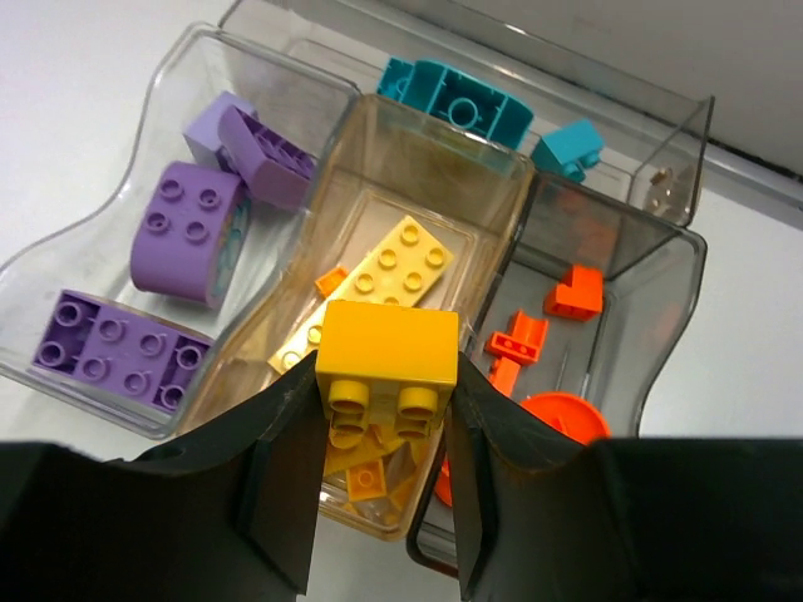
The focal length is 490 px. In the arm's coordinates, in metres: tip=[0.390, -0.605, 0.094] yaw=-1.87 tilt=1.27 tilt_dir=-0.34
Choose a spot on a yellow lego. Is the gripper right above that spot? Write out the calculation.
Yellow lego: at (385, 366)
Where the gripper would land: (385, 361)
Offset right in the image ≈ -0.003 m
Offset up in the image ≈ -0.011 m
Image right, in the arm's axes = (cos(yaw), sin(yaw)) = (cos(-1.87), sin(-1.87)) = (-0.295, -0.956)
Image up, in the arm's axes = (-sin(yaw), cos(yaw)) = (0.956, -0.295)
Move = offset right × image right + offset up × image up = -0.003 × (-0.295, -0.956) + (-0.011) × (0.956, -0.295) = (-0.010, 0.006) m
New position = tip + move = (0.390, -0.605) + (-0.010, 0.006) = (0.380, -0.599) m
Distance to move = √((-0.010)² + 0.006²) = 0.012 m
Lined up (within 0.02 m)? 0.012 < 0.02, so yes
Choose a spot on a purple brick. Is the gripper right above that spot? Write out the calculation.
Purple brick: at (116, 350)
Where the gripper would land: (385, 361)
Offset right in the image ≈ -0.100 m
Offset up in the image ≈ 0.015 m
Image right, in the arm's axes = (cos(yaw), sin(yaw)) = (cos(-1.87), sin(-1.87)) = (-0.295, -0.956)
Image up, in the arm's axes = (-sin(yaw), cos(yaw)) = (0.956, -0.295)
Move = offset right × image right + offset up × image up = -0.100 × (-0.295, -0.956) + 0.015 × (0.956, -0.295) = (0.044, 0.091) m
New position = tip + move = (0.390, -0.605) + (0.044, 0.091) = (0.434, -0.514) m
Distance to move = √(0.044² + 0.091²) = 0.101 m
Lined up (within 0.02 m)? 0.101 ≥ 0.02, so no
